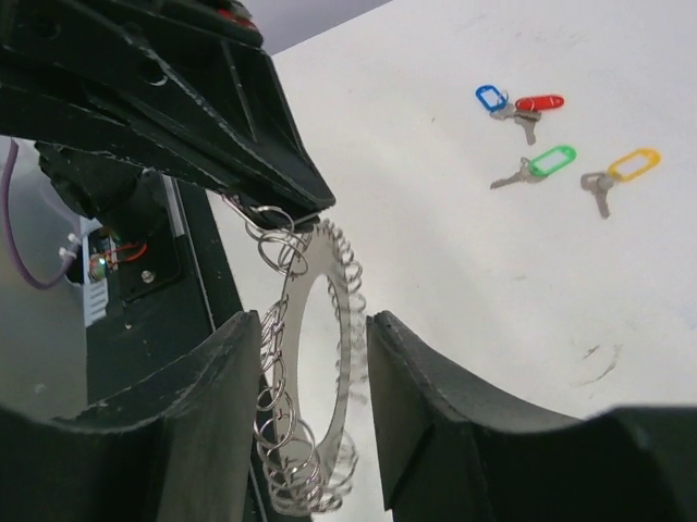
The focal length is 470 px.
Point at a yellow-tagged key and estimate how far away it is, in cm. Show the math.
Location: (642, 160)
Edge pixels: (612, 176), (657, 152)
Apparent size = sqrt((657 - 612)^2 + (176 - 152)^2) = 51 px
Real size: about 4.9 cm
Distance = focal length * real size / apparent size = 470 * 4.9 / 51 = 45.2 cm
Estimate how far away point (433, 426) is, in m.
0.07
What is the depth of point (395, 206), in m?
0.48
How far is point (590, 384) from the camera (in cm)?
33.0
